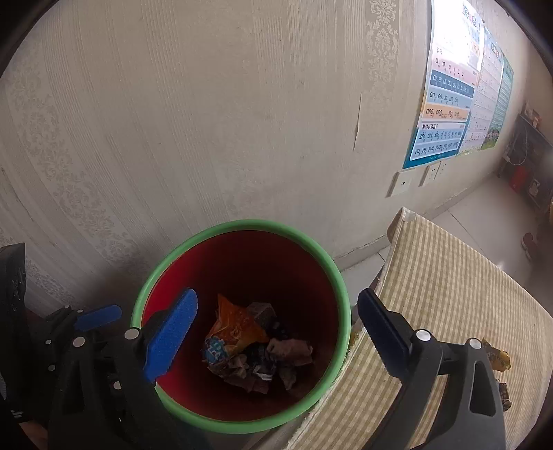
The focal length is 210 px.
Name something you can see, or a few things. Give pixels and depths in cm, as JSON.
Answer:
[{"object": "yellow checked mat", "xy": [449, 294], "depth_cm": 21.1}, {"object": "crumpled pink carton", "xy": [288, 348], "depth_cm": 30.5}, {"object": "orange snack bag", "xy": [235, 325], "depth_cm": 30.5}]

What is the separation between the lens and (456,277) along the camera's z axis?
0.737 feet

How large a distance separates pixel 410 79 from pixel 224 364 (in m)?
0.633

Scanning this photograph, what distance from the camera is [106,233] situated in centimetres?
27.6

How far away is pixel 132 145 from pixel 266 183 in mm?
224

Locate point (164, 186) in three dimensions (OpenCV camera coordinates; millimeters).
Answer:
(-164, -69, 276)

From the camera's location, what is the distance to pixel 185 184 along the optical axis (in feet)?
0.953

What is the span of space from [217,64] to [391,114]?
1.101ft

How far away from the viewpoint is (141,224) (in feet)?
0.985

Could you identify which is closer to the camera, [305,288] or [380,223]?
[305,288]

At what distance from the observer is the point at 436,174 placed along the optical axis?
0.587 metres

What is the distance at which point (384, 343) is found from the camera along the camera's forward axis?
2.96 inches

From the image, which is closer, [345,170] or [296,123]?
[296,123]

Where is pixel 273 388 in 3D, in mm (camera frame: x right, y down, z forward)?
(-6, 275, 305)

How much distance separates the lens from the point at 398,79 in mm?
273

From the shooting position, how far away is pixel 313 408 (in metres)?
0.156

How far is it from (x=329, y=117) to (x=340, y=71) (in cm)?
8.3

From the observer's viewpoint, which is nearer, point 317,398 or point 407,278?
point 317,398
